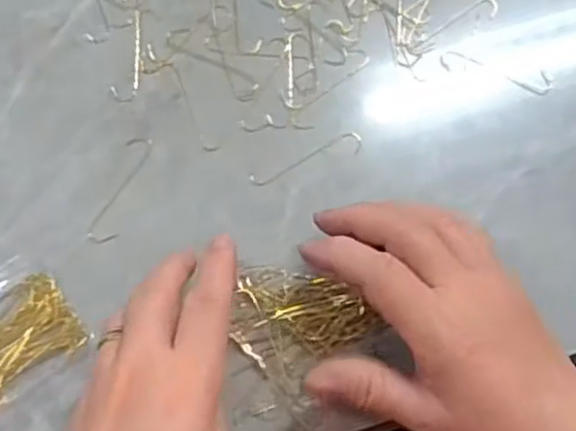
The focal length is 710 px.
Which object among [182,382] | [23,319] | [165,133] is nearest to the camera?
[182,382]

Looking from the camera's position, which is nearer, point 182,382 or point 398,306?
point 182,382

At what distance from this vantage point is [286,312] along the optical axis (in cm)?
34.9

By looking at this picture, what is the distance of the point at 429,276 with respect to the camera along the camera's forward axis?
316mm

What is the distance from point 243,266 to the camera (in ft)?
1.18

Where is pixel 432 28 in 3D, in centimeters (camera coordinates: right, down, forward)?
(8.5, -11.0, 41.5)

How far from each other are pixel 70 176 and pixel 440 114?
20.5 centimetres

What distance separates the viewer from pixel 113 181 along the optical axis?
0.38m

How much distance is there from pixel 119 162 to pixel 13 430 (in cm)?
14.2

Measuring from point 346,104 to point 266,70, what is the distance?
5.0cm

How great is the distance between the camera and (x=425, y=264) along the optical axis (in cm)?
31.9

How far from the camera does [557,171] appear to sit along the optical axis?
1.240 feet

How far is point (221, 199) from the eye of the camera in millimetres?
377

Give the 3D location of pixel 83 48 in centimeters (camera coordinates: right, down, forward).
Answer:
(-12.0, -9.7, 41.0)

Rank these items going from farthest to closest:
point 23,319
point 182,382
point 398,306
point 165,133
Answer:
point 165,133 → point 23,319 → point 398,306 → point 182,382

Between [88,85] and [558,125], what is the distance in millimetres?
263

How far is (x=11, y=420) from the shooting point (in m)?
0.34

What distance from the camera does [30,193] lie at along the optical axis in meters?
0.38

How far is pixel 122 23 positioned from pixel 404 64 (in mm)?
168

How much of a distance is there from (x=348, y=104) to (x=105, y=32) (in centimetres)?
15.0

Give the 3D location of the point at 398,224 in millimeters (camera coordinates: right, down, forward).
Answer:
(51, 4, 329)

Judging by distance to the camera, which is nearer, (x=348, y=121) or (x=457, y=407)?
(x=457, y=407)

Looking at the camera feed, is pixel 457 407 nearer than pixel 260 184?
Yes
